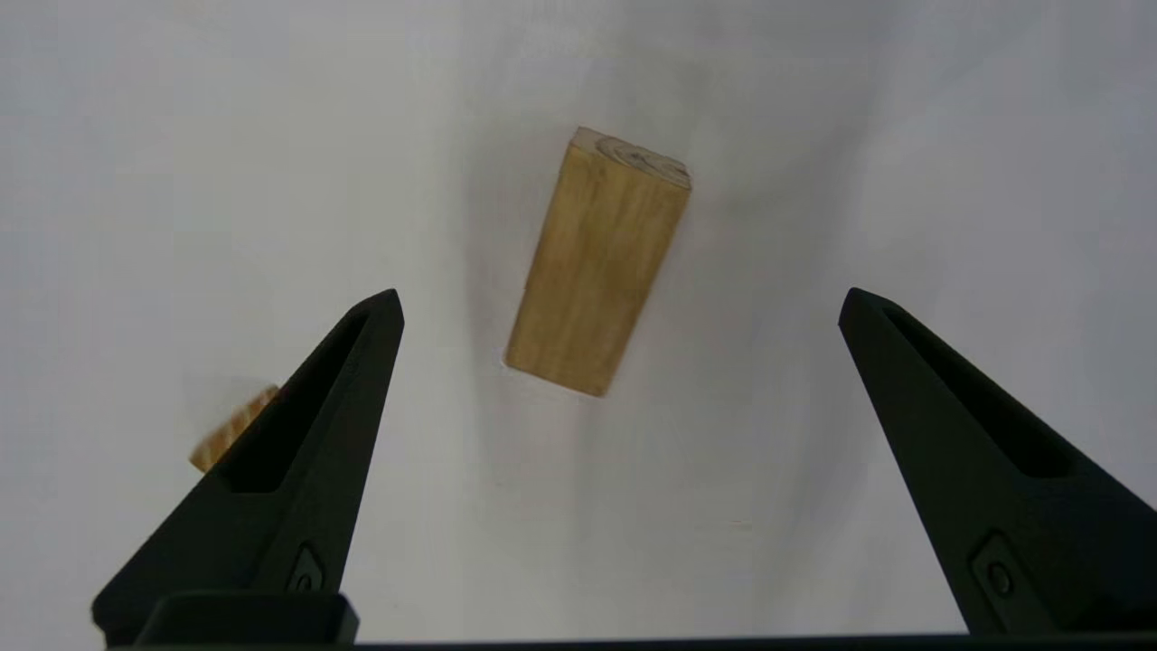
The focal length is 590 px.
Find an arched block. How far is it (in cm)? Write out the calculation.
Position in the image: (596, 262)
Opposite edges: (537, 243), (652, 285)
Size in the image = sqrt((652 - 537)^2 + (285 - 243)^2) = 122 px
Physical size ≈ 2.9 cm
Distance = focal length * physical size / size in the image = 590 * 2.9 / 122 = 14.0 cm
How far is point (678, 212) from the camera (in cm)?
13.2
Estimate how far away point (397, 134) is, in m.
0.159
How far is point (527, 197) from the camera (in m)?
0.164
